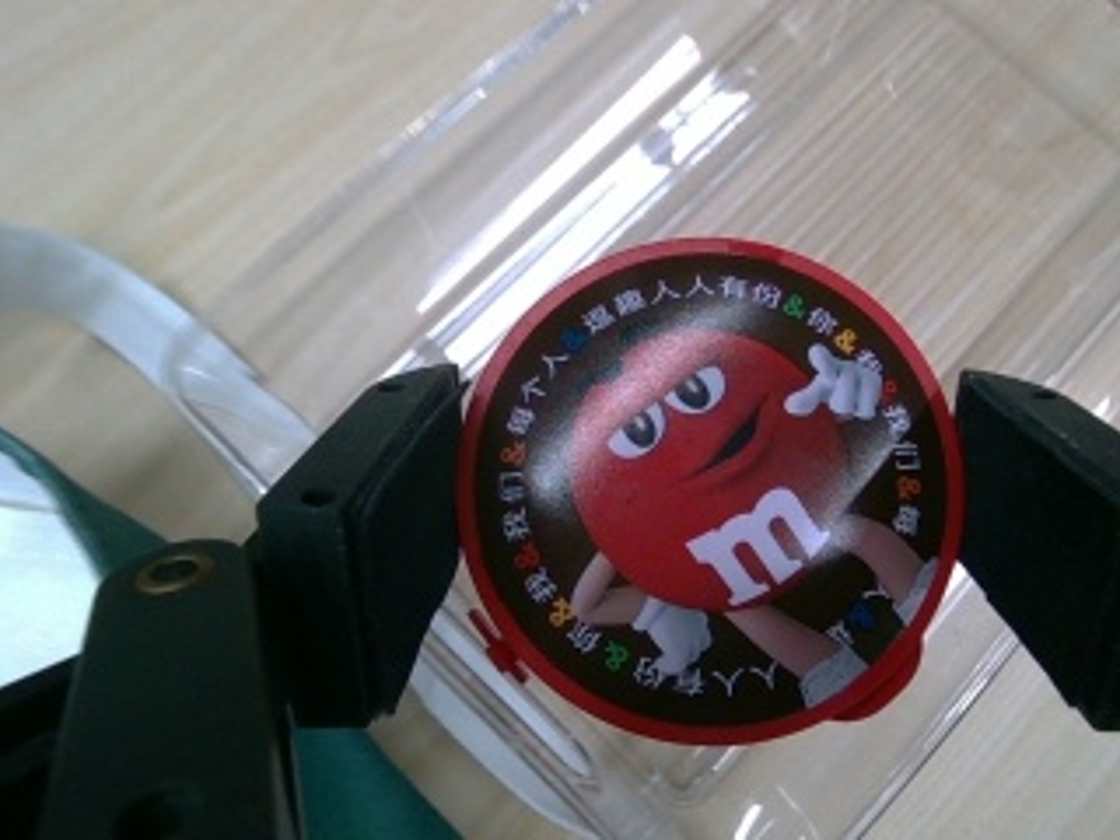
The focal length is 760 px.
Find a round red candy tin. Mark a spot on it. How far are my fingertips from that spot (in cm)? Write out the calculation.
Where the fingertips would meet: at (722, 433), depth ≈ 11.2 cm
Round red candy tin: at (712, 470), depth ≈ 8.9 cm
Forward = object depth − fingertip depth = 8.9 − 11.2 = -2.3 cm
Right of the fingertips ≈ -0.3 cm
Down from the fingertips ≈ 0.4 cm
Total distance = √(forward² + right² + down²) = √((-2.3)² + (-0.3)² + 0.4²) = 2.4 cm
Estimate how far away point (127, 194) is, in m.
0.24
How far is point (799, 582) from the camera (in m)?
0.09
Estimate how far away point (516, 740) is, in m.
0.21
